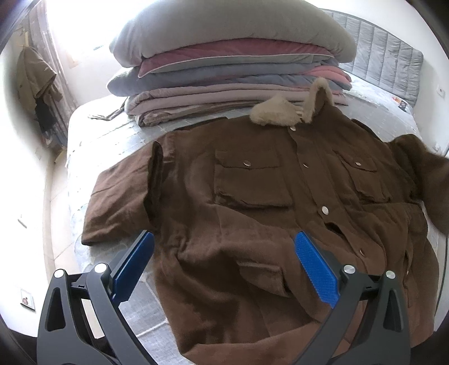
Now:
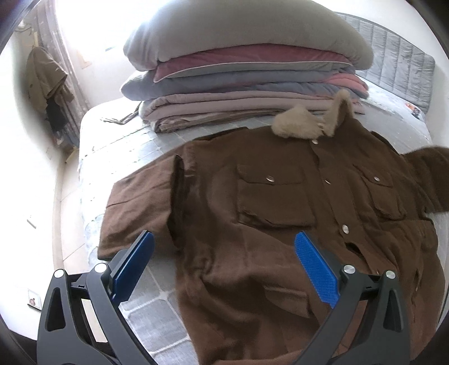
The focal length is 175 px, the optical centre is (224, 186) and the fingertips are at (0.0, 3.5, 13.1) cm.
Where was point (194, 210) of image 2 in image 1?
[171, 193]
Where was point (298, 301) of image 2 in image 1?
[273, 277]
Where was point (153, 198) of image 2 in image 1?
[132, 181]
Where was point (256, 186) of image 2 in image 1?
[233, 170]
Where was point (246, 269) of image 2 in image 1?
[219, 245]
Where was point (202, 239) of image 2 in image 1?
[178, 219]
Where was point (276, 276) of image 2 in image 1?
[248, 251]
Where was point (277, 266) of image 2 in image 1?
[250, 242]
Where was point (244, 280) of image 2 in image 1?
[216, 255]
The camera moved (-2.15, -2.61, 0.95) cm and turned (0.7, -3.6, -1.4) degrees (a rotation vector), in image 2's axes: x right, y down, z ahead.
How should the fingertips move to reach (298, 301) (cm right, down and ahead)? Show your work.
In image 1: (273, 277)
Lens distortion: too large to triangulate
Estimated depth ≈ 14.6 cm
Right of the camera ≈ 8.1 cm
Down from the camera ≈ 12.5 cm
Offset = (right, down, depth) - fingertips = (8.1, 12.5, 14.6) - (0.0, 3.5, 13.1) = (8.1, 9.0, 1.5) cm
Between the fingers? no
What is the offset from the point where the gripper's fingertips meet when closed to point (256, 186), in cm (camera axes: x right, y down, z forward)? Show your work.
In image 1: (233, 170)
Lens distortion: too large to triangulate
Estimated depth ≈ 32.1 cm
Right of the camera ≈ 6.1 cm
Down from the camera ≈ 0.0 cm
Offset = (right, down, depth) - fingertips = (6.1, 0.0, 32.1) - (0.0, 3.5, 13.1) = (6.1, -3.5, 19.0) cm
Between the fingers? no
